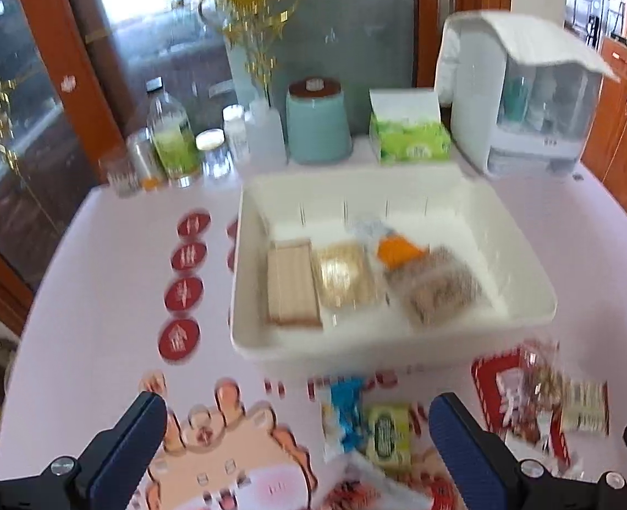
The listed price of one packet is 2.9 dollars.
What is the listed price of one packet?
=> 2.9 dollars
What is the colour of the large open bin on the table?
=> The large open bin is white.
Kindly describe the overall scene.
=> A table with a cartoon animal printed on its surface holds an open bin containing several wrapped items, with more colourful packets lying in front of it. Bottles, jars, a lidded canister and a cloth-topped appliance stand along the far side of the table. Two dark gripper fingers extend into view from the bottom of the picture.
the depth at the point at x=560, y=206 (cm)?
=> 49.6
Determine whether the teal canister @ x=318, y=120 is positioned farther from the camera than the green packet @ x=387, y=434.
=> Yep.
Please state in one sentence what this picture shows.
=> The picture shows a robotic gripper positioned above a table that holds a bin of packaged items, several loose packets and various household containers.
At what distance from the camera does the green tissue box @ x=412, y=136 appear (cm)?
=> 53.7
